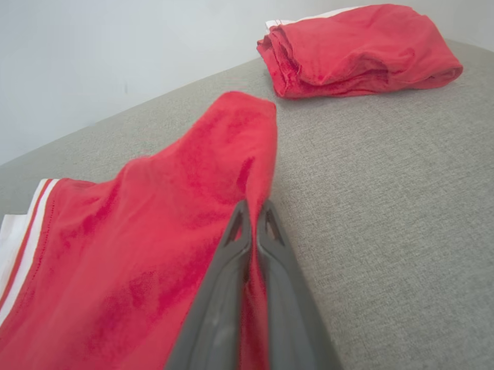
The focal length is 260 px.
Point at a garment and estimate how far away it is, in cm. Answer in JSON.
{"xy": [372, 50], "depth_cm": 21.2}
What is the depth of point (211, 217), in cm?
14.5
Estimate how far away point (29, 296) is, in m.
0.153
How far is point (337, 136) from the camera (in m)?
0.209
